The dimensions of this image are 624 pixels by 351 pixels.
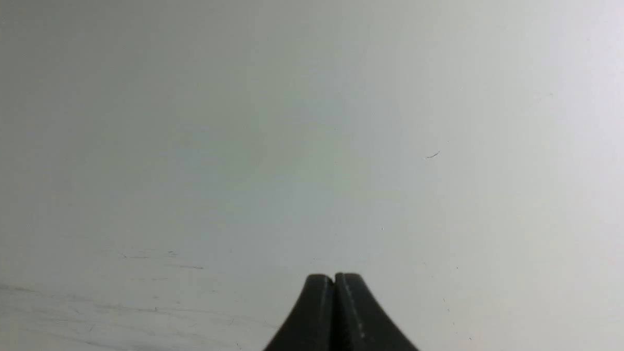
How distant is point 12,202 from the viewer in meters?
0.81

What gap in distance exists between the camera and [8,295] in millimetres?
834

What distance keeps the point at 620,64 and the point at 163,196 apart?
66.6cm

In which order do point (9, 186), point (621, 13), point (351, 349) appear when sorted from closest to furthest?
point (351, 349) → point (621, 13) → point (9, 186)

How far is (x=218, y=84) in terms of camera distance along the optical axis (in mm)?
705

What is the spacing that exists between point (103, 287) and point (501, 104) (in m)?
0.69

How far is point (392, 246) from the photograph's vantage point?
2.228 feet

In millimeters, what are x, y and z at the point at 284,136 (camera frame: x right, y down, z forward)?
(-40, -57, 696)

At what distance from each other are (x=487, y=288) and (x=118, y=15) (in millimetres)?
673

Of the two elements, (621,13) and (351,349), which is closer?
(351,349)

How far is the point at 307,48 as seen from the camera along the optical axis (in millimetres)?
670

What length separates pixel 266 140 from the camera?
702 mm

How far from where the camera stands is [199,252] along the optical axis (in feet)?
2.47

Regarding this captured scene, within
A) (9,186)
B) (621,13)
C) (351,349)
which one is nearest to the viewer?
(351,349)

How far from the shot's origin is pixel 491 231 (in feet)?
2.12

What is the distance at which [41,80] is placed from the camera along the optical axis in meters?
0.76

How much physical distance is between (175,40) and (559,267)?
2.073ft

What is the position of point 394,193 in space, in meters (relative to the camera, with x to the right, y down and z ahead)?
(0.118, 0.026, 0.671)

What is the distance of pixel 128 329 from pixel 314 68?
539mm

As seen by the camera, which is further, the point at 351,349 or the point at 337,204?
the point at 337,204

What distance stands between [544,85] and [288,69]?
0.34 m

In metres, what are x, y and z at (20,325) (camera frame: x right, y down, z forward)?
(-0.513, 0.265, 0.834)

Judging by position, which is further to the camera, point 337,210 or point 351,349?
point 337,210
